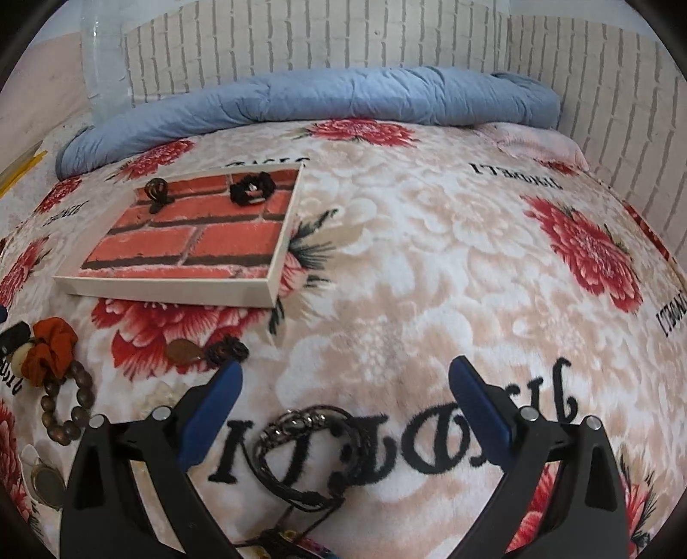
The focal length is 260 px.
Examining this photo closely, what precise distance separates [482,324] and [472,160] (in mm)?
430

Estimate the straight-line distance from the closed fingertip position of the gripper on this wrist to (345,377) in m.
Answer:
0.057

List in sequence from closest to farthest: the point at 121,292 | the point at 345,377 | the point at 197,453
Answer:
the point at 197,453
the point at 345,377
the point at 121,292

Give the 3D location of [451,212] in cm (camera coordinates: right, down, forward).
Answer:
(13.8, -9.0, 31.5)

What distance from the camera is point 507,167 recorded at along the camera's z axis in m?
0.480

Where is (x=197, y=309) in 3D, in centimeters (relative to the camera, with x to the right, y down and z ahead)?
(-13.4, 2.5, 21.4)

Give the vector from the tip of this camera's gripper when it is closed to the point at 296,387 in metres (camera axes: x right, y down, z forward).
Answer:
(-0.035, 0.037, 0.043)

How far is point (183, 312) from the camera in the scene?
0.211m

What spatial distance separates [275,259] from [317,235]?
9.0cm

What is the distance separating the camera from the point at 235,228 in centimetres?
29.0

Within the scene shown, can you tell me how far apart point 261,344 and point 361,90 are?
0.730 m

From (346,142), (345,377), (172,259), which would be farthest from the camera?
(346,142)

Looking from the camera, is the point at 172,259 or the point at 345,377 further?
the point at 172,259

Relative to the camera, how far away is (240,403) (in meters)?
0.160

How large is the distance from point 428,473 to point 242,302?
0.619 ft

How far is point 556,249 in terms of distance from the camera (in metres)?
0.278

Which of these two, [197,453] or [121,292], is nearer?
[197,453]

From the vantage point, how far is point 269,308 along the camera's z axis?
0.220m

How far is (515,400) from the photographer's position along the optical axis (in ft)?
0.499

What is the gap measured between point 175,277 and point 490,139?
2.700 feet

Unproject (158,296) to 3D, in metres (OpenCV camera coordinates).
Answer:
(-0.173, 0.013, 0.202)

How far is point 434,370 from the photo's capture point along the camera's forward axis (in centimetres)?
17.6

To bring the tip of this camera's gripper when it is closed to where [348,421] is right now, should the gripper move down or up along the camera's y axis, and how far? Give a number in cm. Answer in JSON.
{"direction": "down", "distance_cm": 5.2}

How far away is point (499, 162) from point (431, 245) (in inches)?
16.81

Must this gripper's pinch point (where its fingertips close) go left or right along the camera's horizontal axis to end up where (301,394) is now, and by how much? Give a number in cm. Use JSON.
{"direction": "left", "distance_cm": 3.1}

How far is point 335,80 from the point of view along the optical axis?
624 millimetres

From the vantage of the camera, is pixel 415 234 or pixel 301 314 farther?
pixel 415 234
